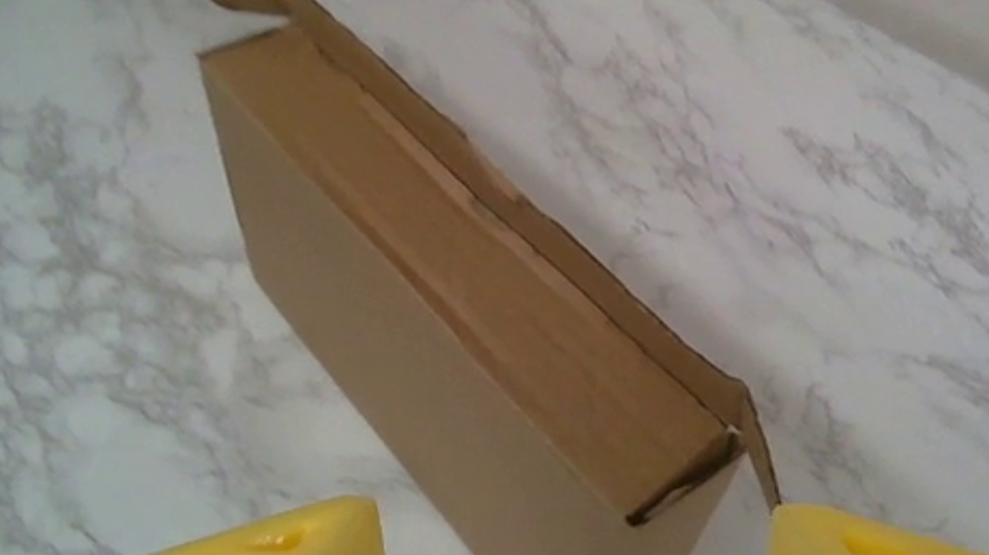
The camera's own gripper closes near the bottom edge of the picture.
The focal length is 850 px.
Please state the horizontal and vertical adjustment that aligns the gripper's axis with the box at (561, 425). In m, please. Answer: 0.006 meters to the left, then 0.100 meters down
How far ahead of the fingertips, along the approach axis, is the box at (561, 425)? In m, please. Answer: 0.147 meters
